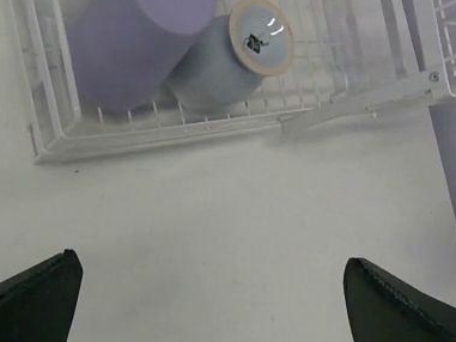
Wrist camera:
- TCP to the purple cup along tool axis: 19.8 cm
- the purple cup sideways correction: 5.4 cm to the left
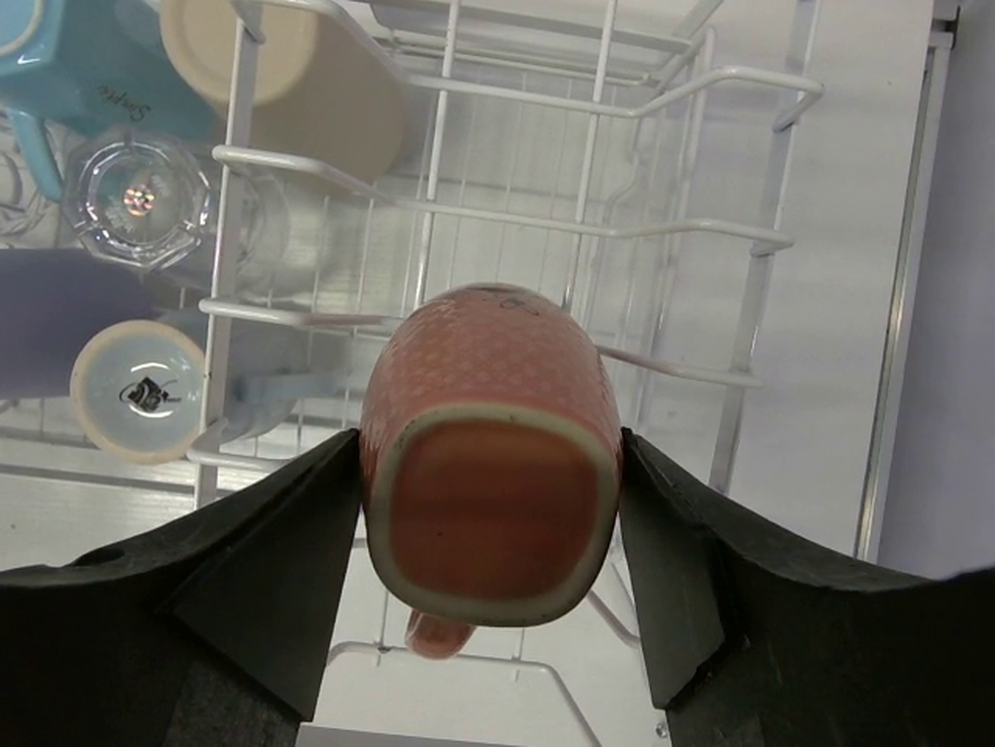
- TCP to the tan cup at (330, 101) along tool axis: 17.2 cm
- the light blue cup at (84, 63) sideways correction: 17.6 cm to the left
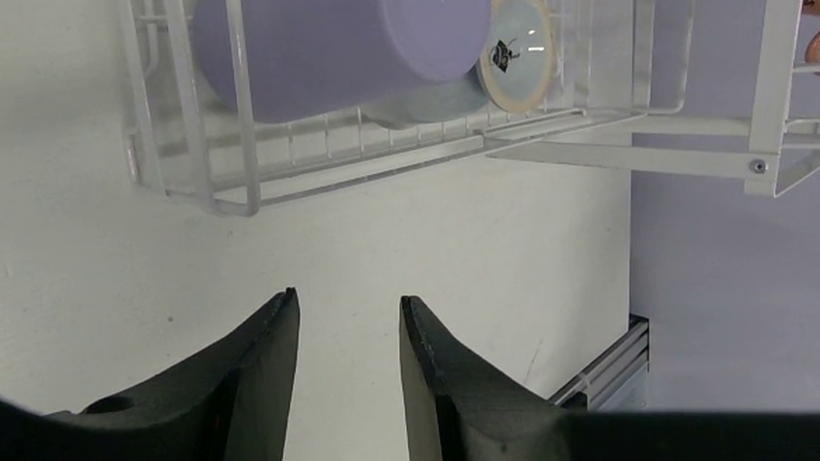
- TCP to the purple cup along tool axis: 10.2 cm
